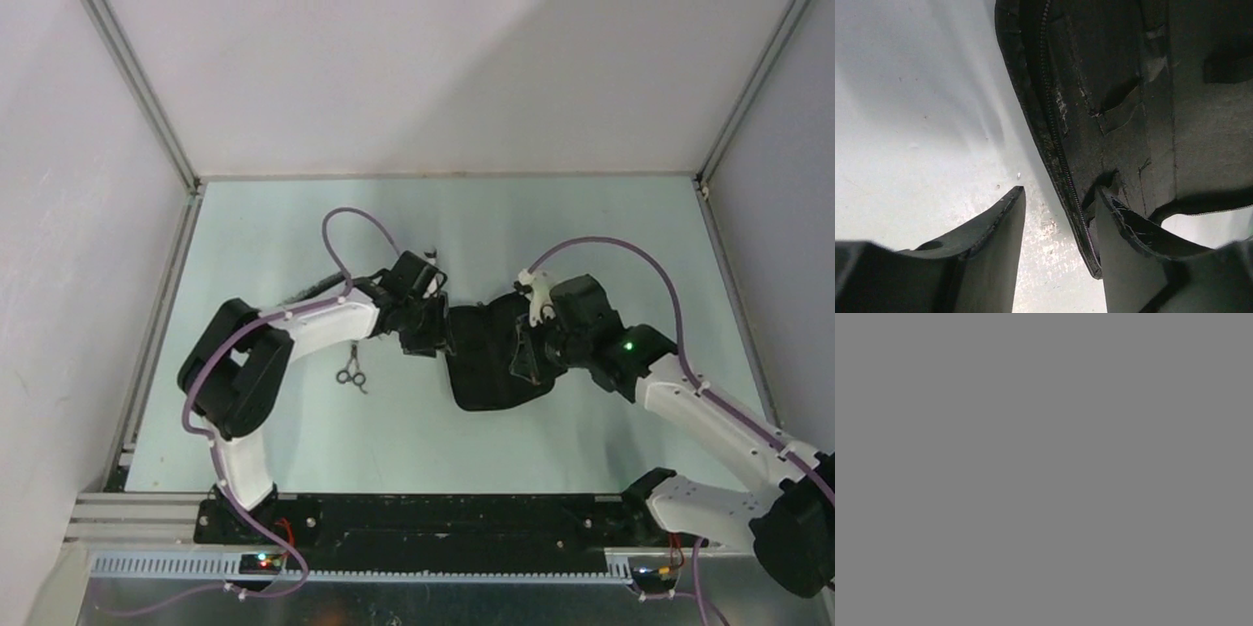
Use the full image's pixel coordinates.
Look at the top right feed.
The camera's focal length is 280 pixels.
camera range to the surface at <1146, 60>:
16.3 cm.
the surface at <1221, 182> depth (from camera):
22.3 cm.
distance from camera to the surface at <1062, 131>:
15.0 cm.
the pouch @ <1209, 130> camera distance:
19.8 cm.
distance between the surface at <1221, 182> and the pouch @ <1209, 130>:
5.5 cm.
